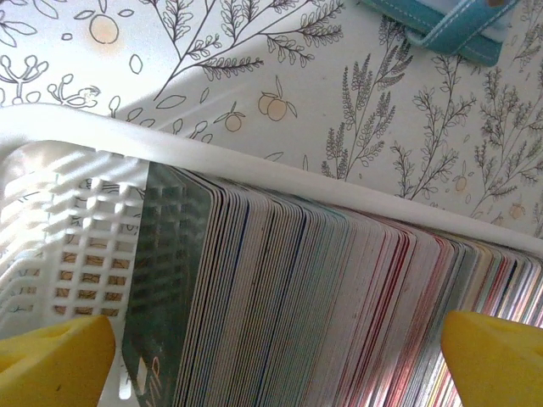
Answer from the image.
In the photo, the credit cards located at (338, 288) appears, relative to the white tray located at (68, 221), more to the right.
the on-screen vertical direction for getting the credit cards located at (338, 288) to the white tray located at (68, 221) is up
